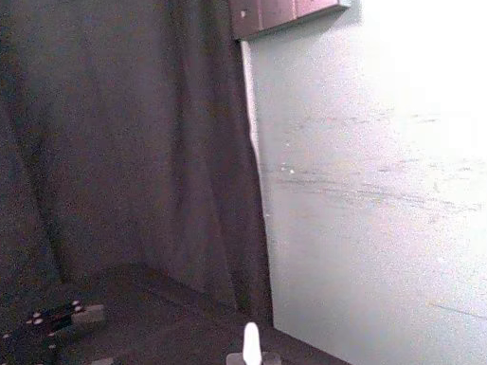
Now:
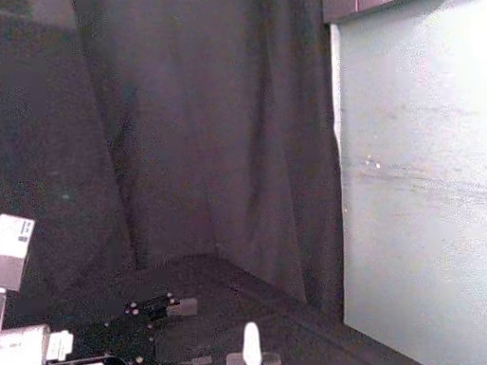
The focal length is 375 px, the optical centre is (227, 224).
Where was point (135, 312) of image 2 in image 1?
[38, 321]
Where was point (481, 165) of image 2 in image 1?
[375, 168]
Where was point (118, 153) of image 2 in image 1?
[35, 166]
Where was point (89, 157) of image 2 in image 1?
[2, 171]
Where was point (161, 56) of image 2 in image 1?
[75, 69]
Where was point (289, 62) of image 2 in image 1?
[204, 75]
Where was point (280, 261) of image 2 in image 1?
[209, 267]
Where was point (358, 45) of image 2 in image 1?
[266, 60]
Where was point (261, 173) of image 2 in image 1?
[184, 183]
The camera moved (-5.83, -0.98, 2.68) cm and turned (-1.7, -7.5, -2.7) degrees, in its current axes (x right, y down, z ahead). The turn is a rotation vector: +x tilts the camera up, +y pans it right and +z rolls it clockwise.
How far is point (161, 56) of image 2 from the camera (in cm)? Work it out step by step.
In image 1: (75, 69)
Lens distortion: small
With the camera's turn undone = (75, 69) rotated by (1.7, 7.5, 2.7) degrees = (135, 57)
Parallax in x = 135 - 161 = -26 px
Pixels from centre = 135 - 227 = -92 px
Depth = (focal length * move right - pixels from centre * move ahead) / parallax = (375 * (-5.83) - (-92) * 2.68) / (-26) = (-2186.25 - (-246.56)) / (-26) = -1939.69 / (-26) = 74.6 cm
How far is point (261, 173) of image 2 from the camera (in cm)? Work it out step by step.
In image 1: (184, 183)
Lens distortion: small
With the camera's turn undone = (184, 183) rotated by (1.7, 7.5, 2.7) degrees = (235, 171)
Parallax in x = 235 - 261 = -26 px
Pixels from centre = 235 - 227 = 8 px
Depth = (focal length * move right - pixels from centre * move ahead) / parallax = (375 * (-5.83) - 8 * 2.68) / (-26) = (-2186.25 - 21.44) / (-26) = -2207.69 / (-26) = 84.9 cm
